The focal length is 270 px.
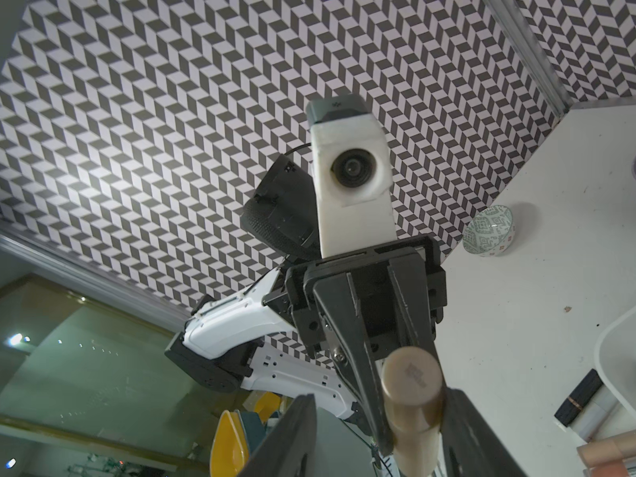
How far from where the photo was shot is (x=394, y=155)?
62.1 cm

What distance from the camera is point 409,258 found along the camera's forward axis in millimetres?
138

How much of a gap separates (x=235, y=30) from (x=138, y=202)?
39.0 centimetres

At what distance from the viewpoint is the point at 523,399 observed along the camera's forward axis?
1.116ft

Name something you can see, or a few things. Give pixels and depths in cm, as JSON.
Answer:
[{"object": "lipstick", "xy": [412, 396], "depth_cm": 7.4}]

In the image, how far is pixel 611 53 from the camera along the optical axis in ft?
1.377

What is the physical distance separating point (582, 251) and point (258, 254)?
666 mm

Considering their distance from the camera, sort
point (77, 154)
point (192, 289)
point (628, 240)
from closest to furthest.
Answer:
point (628, 240) → point (77, 154) → point (192, 289)

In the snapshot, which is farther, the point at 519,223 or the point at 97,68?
the point at 97,68

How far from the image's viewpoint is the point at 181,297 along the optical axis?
0.738 m

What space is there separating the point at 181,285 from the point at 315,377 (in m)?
0.445

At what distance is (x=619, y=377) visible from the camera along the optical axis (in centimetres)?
25.3

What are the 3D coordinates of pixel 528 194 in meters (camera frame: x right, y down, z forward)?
(0.465, -0.093, 0.523)

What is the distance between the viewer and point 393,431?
0.084 meters

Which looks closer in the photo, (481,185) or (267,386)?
(267,386)

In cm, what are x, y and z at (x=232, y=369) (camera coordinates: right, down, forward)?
(-12.3, 18.4, 41.7)

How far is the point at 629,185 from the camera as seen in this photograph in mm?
361

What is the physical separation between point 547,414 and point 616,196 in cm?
35.1
